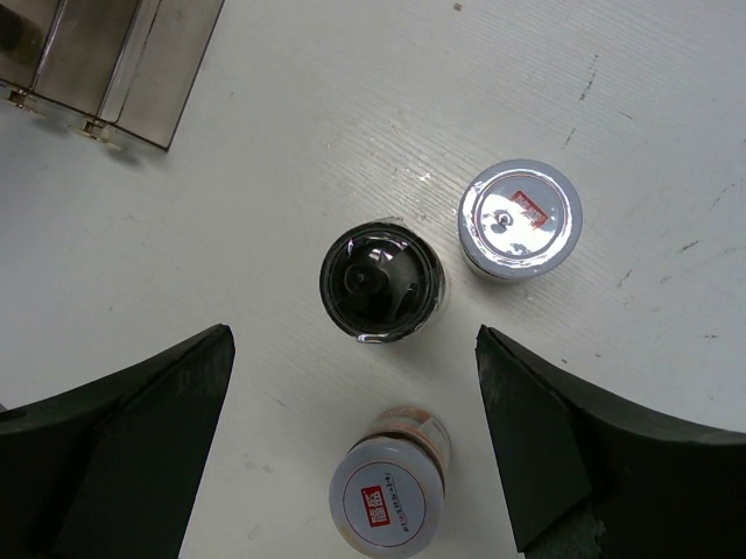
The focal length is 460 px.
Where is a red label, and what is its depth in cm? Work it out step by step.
Position in the image: (374, 501)
Endpoints: (370, 486), (380, 525)
Apparent size = √((380 - 370)² + (525 - 486)²) = 40 px
Actual size ≈ 2.1 cm
Distance = focal length · actual size / apparent size = 460 · 2.1 / 40 = 24.1 cm
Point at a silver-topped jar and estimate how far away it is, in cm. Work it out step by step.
Position in the image: (521, 210)
Endpoints: (458, 220), (582, 220)
Apparent size = 582 - 458 = 124 px
Actual size ≈ 6.0 cm
Distance = focal length · actual size / apparent size = 460 · 6.0 / 124 = 22.3 cm
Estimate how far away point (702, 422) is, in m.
0.294
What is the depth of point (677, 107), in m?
0.303
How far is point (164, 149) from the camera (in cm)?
37.9
